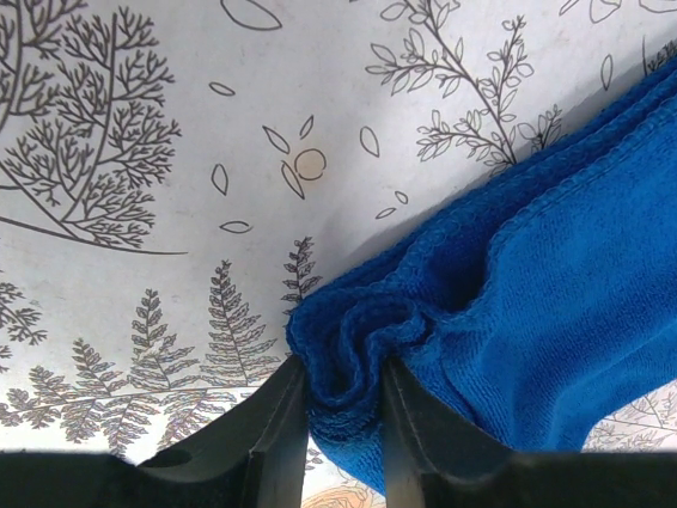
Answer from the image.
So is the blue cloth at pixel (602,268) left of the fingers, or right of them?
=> right
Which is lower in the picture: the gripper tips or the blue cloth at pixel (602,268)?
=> the gripper tips
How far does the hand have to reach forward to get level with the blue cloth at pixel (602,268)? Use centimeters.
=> 2.1
